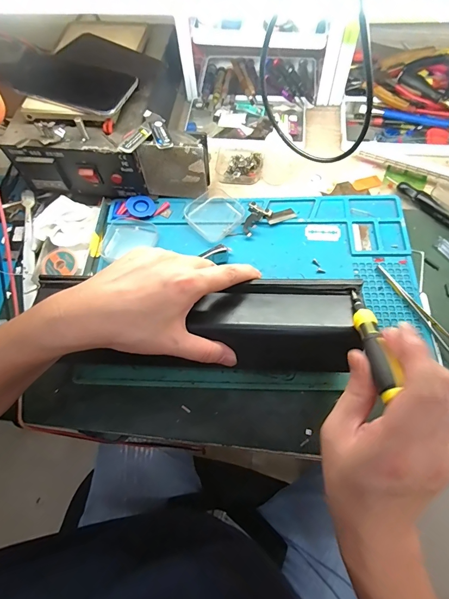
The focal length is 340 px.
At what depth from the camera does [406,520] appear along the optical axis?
21.9 centimetres

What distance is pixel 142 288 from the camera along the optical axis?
0.868ft

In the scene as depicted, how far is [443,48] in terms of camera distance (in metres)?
0.510

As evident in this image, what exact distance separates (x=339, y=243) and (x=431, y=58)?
352 millimetres

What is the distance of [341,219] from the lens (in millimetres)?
434

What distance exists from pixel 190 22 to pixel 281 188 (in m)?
0.247

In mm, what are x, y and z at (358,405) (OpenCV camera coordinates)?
(93, 73, 237)

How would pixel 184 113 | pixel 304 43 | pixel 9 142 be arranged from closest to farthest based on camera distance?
pixel 9 142 < pixel 304 43 < pixel 184 113

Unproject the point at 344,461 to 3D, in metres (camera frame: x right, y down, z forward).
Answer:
(0.079, 0.106, 0.224)

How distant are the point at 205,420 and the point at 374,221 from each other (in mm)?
314

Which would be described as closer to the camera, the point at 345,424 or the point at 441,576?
the point at 345,424

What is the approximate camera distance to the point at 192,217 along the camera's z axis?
0.447 meters

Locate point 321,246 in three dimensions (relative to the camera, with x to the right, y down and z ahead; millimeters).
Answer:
(120, -65, 422)

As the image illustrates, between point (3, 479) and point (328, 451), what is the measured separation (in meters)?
1.140

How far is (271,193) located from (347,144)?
5.33 inches

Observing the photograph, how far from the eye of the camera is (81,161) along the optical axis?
41.6cm

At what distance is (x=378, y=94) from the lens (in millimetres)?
505

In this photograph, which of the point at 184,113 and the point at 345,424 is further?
the point at 184,113

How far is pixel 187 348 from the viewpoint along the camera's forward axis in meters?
0.283

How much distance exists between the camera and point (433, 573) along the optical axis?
0.887 meters

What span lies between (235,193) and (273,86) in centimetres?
21.3

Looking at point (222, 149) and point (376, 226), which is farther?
point (222, 149)

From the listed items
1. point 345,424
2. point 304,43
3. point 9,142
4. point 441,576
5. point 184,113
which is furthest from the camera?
point 441,576
